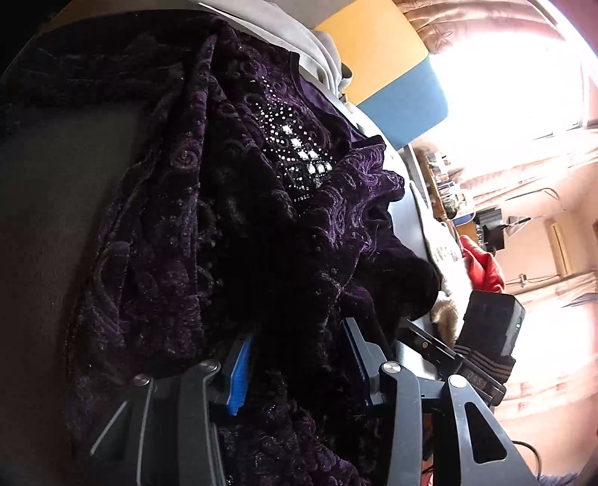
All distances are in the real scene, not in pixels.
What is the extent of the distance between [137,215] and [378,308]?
18.5 centimetres

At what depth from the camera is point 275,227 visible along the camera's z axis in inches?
4.64

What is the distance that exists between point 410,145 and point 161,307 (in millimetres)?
1380

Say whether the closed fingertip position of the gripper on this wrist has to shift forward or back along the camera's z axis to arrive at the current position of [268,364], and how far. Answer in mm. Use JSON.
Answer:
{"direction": "back", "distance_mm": 23}

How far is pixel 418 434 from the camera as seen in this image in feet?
0.134

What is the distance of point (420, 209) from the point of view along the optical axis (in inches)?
21.61

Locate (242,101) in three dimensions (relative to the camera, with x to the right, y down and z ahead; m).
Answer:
(-0.041, -0.117, 0.138)

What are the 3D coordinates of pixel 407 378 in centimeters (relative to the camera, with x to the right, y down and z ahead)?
(3.8, 4.1, 6.5)

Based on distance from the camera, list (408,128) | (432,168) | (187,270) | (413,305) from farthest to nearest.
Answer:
(432,168)
(408,128)
(413,305)
(187,270)

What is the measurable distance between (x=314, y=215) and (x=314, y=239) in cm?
1.4

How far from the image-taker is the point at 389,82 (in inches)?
27.56

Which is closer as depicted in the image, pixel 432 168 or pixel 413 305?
pixel 413 305

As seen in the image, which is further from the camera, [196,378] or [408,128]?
[408,128]

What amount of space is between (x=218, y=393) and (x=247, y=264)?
0.225ft

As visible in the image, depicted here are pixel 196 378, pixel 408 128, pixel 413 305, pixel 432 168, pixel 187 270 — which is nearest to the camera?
pixel 196 378

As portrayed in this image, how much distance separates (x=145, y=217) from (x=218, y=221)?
0.130 feet

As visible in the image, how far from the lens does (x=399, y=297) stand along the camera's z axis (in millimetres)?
189

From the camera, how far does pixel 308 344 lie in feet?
0.342

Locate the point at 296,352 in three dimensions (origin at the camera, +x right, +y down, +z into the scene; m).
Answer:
(0.000, 0.046, 0.107)

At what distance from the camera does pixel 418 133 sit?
96.9 centimetres

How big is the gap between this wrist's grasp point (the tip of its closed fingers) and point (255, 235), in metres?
0.053

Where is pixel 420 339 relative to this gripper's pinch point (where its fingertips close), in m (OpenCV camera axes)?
(0.116, 0.041, 0.055)

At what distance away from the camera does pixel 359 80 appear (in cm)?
69.8

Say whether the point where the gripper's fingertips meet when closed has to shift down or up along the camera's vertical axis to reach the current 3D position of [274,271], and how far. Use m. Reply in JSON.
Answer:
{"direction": "up", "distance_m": 0.029}

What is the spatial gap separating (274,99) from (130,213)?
0.517 feet

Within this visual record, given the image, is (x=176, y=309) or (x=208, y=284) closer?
(x=176, y=309)

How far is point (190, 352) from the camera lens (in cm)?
8.5
